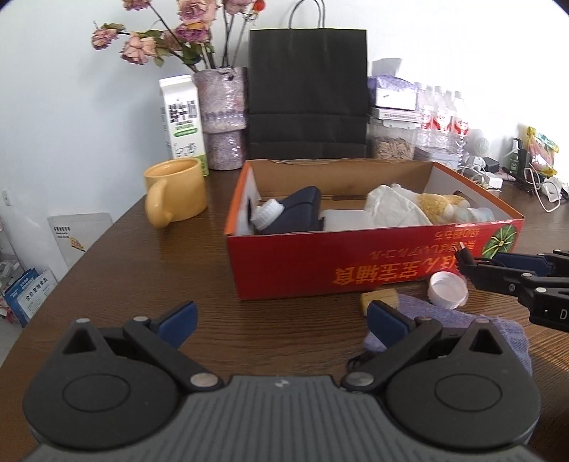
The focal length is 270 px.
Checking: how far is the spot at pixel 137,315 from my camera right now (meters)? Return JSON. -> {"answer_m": 0.225}
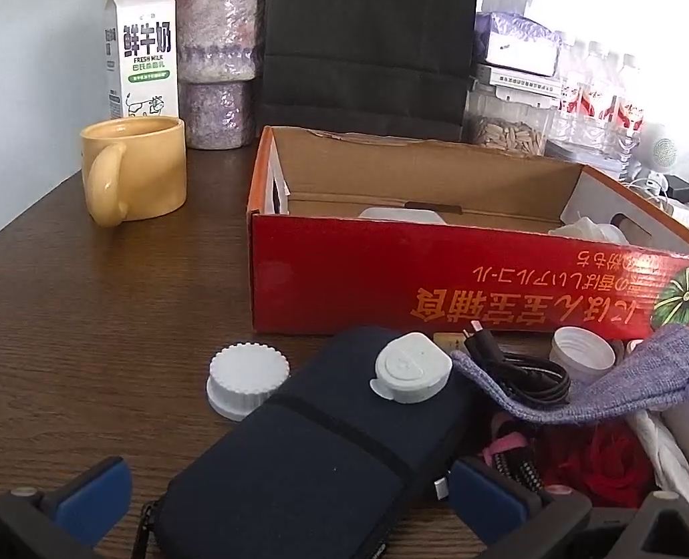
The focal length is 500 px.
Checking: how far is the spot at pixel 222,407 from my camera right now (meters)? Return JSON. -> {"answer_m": 0.213}
